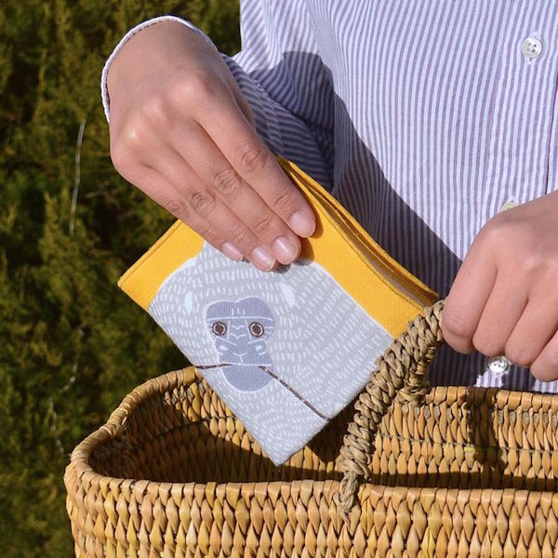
If you measured straight from the folded cloth located at (280, 320) to pixel (300, 185) with a ruler, what would you get in inches? A rough figure will do. Tell me briefly.
Straight line: 3 inches.
How far does the folded cloth lie from the point of view of this shot in inches? A rough figure will do. Tell me briefly.
About 32 inches from the camera.
Say the depth of the basket handle. In inches, please. A rough figure will do. Tell me briefly.
Roughly 30 inches.
Tell me the distance from the viewpoint to pixel (499, 397). In inches, please. A rough figure will do. Tell me briefly.
It's about 34 inches away.
what depth is pixel (314, 372) at
In inches, please. A rough figure will do. Tell me briefly.
Looks like 32 inches.
camera to pixel (437, 50) distance pls
In inches, please. A rough figure will do. Tell me briefly.
Approximately 32 inches.
How far away does pixel (300, 185) sit from the point where this was shot in inches? A rough figure will do. Tell me briefly.
Looks like 31 inches.
